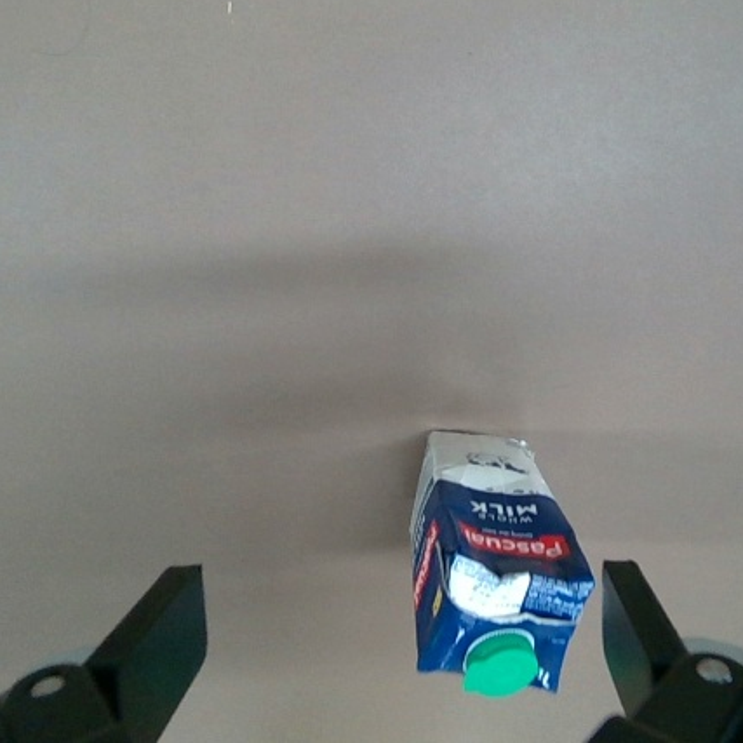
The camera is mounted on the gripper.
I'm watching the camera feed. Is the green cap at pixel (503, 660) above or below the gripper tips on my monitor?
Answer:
below
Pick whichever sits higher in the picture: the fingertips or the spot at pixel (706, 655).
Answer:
the fingertips
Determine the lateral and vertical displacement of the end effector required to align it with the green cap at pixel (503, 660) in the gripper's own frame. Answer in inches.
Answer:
1.4 to the right; 3.9 down
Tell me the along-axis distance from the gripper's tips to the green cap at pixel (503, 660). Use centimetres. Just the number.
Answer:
11.6
